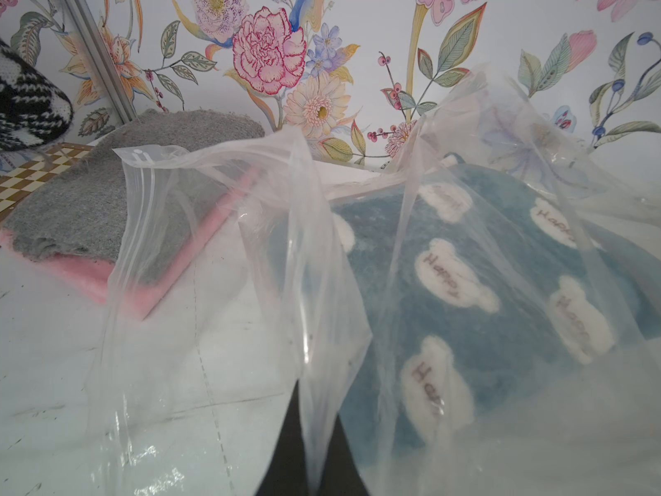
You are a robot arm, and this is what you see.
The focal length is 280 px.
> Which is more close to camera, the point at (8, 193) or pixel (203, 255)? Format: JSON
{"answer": "pixel (203, 255)"}
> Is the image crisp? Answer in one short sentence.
No, it looks somewhat soft and hazy.
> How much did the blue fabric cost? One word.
Unknown
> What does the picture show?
A gripper is at a clear plastic bag, with blue patterned fabric behind the plastic, folded grey and pink cloth to the left, and a floral-patterned backdrop.
